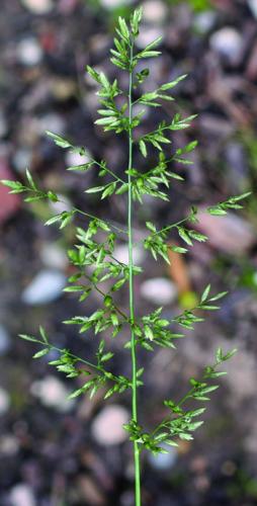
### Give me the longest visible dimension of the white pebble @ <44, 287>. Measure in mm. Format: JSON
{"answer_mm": 17}

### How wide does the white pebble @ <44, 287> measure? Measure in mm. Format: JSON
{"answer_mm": 10}

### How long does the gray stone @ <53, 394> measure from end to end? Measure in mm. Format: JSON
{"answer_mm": 14}

